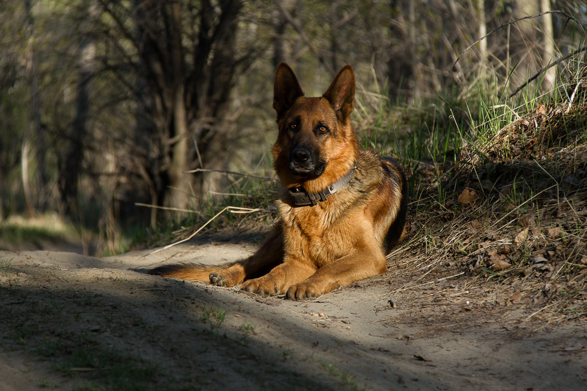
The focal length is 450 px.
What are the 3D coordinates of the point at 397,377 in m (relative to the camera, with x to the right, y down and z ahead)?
(0.55, 0.96, 2.37)

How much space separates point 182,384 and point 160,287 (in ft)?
4.24

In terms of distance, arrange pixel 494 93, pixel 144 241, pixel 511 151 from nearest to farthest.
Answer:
pixel 511 151 → pixel 494 93 → pixel 144 241

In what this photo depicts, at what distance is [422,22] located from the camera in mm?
11562

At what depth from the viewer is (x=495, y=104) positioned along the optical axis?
18.2 ft

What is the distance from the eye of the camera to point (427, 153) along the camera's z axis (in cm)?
600

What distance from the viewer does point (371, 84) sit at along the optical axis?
423 inches

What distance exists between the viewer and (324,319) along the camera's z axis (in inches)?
131

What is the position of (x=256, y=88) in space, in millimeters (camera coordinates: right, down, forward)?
(-1035, -2996, 12570)

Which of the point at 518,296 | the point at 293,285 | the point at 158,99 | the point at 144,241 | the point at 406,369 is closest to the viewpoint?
the point at 406,369

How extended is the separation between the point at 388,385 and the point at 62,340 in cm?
169

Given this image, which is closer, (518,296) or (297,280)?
(518,296)

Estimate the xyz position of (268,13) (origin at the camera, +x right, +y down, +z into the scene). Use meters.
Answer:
(-0.56, -4.11, 10.14)

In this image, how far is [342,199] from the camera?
4.41m

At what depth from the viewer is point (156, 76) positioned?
963 cm

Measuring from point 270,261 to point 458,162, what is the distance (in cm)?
240

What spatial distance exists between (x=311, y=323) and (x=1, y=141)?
13557 millimetres

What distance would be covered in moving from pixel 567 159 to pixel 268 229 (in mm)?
3803

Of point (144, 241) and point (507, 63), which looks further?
point (144, 241)

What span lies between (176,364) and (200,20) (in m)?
8.89

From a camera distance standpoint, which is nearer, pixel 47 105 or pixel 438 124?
pixel 438 124

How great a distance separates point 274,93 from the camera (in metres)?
4.80

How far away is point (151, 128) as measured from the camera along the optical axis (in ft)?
34.8
